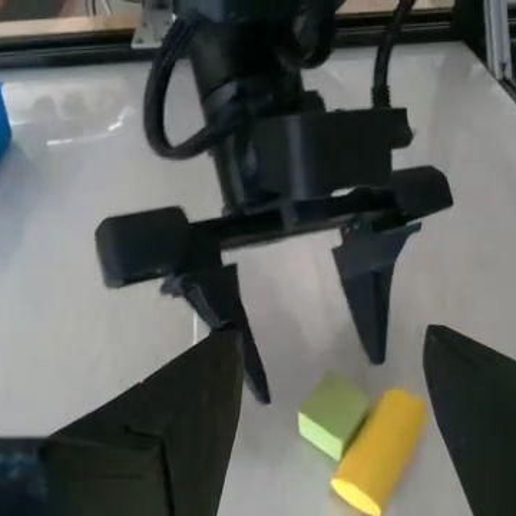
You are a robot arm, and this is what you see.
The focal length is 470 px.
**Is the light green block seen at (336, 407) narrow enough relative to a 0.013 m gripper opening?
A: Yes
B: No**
B

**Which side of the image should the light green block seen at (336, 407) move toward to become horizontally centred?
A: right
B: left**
B

